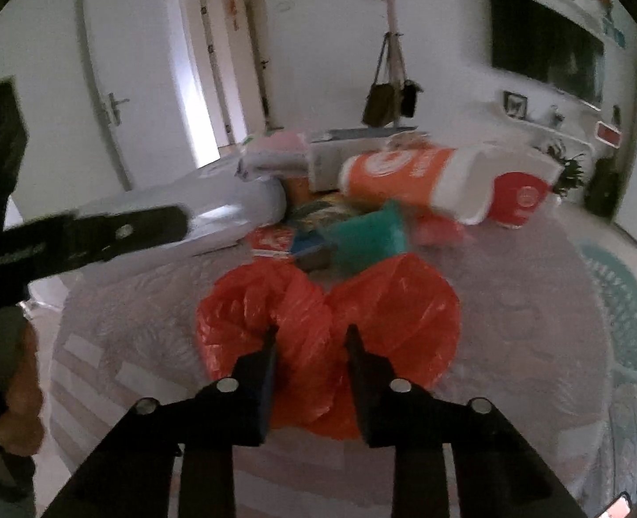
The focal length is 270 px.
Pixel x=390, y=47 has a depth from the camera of 1015 millimetres.
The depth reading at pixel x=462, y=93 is 1261 millimetres.
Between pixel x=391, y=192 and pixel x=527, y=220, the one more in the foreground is pixel x=391, y=192.
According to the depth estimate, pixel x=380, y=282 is 131 millimetres from the camera.
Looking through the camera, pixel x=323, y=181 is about 263 millimetres away.
